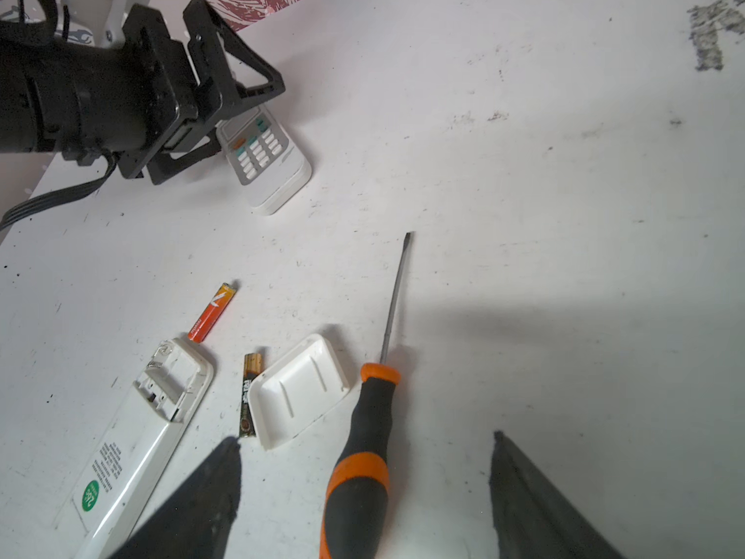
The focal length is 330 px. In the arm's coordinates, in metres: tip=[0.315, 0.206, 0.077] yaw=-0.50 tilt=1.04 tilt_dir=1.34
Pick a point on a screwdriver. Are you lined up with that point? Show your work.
Screwdriver: pixel (356, 494)
Where the gripper would land if lowered straight down: (425, 456)
Gap right in the picture ~ -0.023 m
Gap up in the picture ~ -0.012 m
Picture right, in the arm's axes = (cos(yaw), sin(yaw)) = (cos(-0.50), sin(-0.50)) = (0.878, -0.479)
Picture up, in the arm's axes = (-sin(yaw), cos(yaw)) = (0.479, 0.878)
Move = gap right * picture right + gap up * picture up = -0.023 * (0.878, -0.479) + (-0.012) * (0.479, 0.878) = (-0.026, 0.000) m
Goal = tip + move = (0.315, 0.206) + (-0.026, 0.000) = (0.289, 0.206) m
Distance to move = sqrt((-0.026)**2 + 0.000**2) = 0.026 m
Lined up (within 0.02 m)? 0.026 >= 0.02, so no
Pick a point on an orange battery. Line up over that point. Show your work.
Orange battery: pixel (202, 326)
Where the gripper would land if lowered straight down: (425, 456)
Gap right in the picture ~ -0.150 m
Gap up in the picture ~ 0.076 m
Picture right, in the arm's axes = (cos(yaw), sin(yaw)) = (cos(-0.50), sin(-0.50)) = (0.878, -0.479)
Picture up, in the arm's axes = (-sin(yaw), cos(yaw)) = (0.479, 0.878)
Move = gap right * picture right + gap up * picture up = -0.150 * (0.878, -0.479) + 0.076 * (0.479, 0.878) = (-0.095, 0.139) m
Goal = tip + move = (0.315, 0.206) + (-0.095, 0.139) = (0.220, 0.345) m
Distance to move = sqrt((-0.095)**2 + 0.139**2) = 0.168 m
Lined up to begin with (within 0.02 m)? 0.168 >= 0.02, so no
